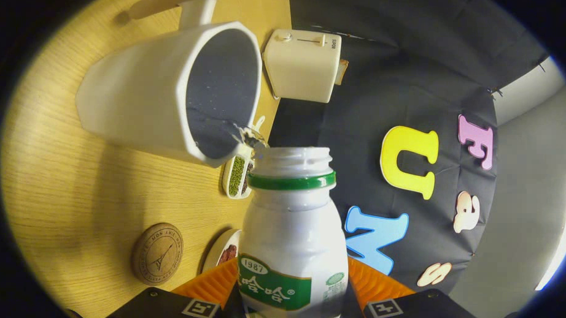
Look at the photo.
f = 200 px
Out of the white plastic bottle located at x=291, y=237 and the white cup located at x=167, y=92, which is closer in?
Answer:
The white cup is nearer the lens.
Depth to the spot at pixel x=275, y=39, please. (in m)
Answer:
Its depth is about 0.354 m.
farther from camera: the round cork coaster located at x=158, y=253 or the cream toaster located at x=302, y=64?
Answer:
The cream toaster is more distant.
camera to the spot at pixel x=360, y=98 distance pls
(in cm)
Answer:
The depth is 78.0 cm.
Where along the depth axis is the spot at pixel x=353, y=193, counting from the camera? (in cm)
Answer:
It's about 70.8 cm away.
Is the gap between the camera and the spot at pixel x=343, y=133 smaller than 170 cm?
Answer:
Yep
